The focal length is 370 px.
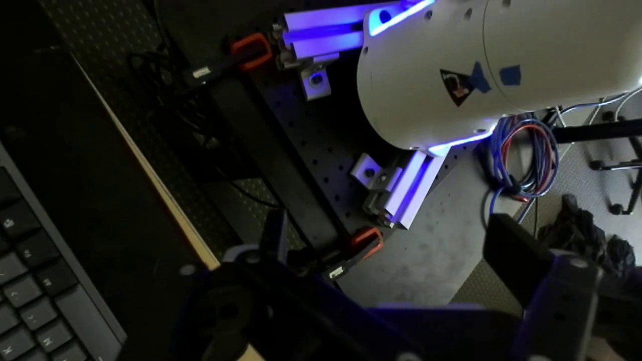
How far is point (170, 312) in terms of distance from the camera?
90 millimetres

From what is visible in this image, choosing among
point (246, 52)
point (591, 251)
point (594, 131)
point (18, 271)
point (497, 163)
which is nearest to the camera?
point (18, 271)

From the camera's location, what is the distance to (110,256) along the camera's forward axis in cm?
30.1

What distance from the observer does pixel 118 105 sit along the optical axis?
103.1 centimetres

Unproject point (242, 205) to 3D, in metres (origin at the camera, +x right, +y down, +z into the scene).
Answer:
(-0.243, 0.072, 1.143)

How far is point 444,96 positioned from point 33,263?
355 mm

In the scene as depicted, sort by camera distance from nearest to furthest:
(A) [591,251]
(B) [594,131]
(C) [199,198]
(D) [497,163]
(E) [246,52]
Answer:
(E) [246,52] < (D) [497,163] < (B) [594,131] < (C) [199,198] < (A) [591,251]

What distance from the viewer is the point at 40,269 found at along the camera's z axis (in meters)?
0.266

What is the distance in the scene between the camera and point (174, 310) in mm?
90

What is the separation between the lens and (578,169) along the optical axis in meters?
2.262

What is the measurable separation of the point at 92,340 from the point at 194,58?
26.5cm

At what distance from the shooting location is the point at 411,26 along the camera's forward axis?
13.72 inches

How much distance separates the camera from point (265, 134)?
40.7cm

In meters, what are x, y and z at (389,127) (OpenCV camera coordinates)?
(0.075, -0.060, 0.397)

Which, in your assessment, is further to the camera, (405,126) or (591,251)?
(591,251)

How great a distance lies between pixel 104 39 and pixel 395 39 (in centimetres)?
97.7

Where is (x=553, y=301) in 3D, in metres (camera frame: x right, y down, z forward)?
(0.057, 0.029, 0.090)

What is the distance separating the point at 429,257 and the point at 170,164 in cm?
83.6

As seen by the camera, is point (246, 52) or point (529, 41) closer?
point (529, 41)

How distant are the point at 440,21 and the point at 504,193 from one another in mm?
397

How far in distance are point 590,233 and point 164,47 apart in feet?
8.134

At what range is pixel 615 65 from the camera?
0.804 ft
